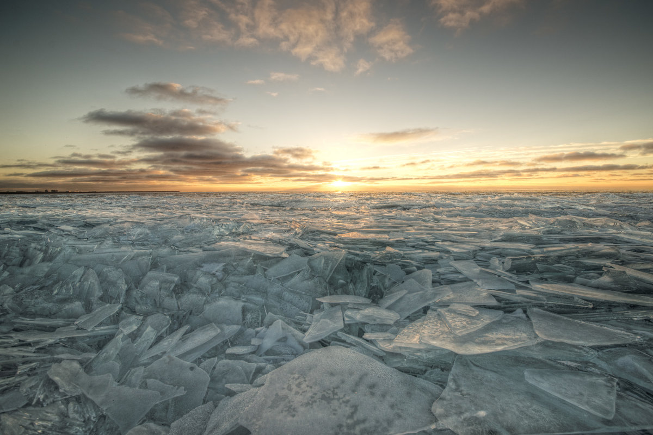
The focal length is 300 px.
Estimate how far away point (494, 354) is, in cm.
124.7
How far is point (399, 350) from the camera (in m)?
1.295
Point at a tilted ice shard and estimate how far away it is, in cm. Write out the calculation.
Location: (479, 337)
Endpoints: (419, 334), (535, 336)
Apparent size = sqrt((535 - 419)^2 + (336 - 334)^2) = 116 px
Physical size ≈ 50.0 cm
Depth = focal length * physical size / apparent size = 300 * 50.0 / 116 = 129.3 cm
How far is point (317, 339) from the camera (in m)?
1.447
